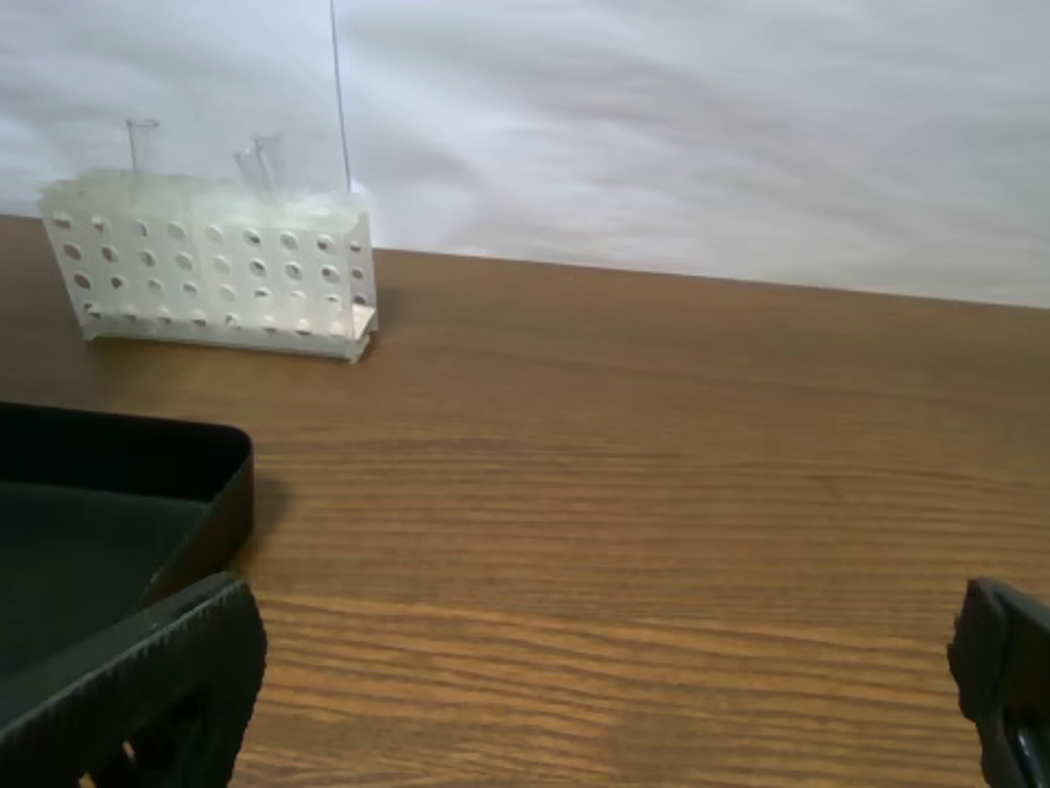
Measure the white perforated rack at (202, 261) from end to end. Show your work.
Physical size ≈ 18.5 cm
Edges: (56, 250), (372, 276)
Size in the image = sqrt((372 - 56)^2 + (276 - 250)^2) = 317 px
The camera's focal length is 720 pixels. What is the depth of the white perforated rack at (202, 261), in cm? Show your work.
Depth = focal length * physical size / size in the image = 720 * 18.5 / 317 = 42.0 cm
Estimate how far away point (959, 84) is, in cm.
53.7
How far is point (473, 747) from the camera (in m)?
0.26
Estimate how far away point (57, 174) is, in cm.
59.5
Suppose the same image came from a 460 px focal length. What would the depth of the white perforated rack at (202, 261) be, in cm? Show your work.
Depth = focal length * physical size / size in the image = 460 * 18.5 / 317 = 26.8 cm
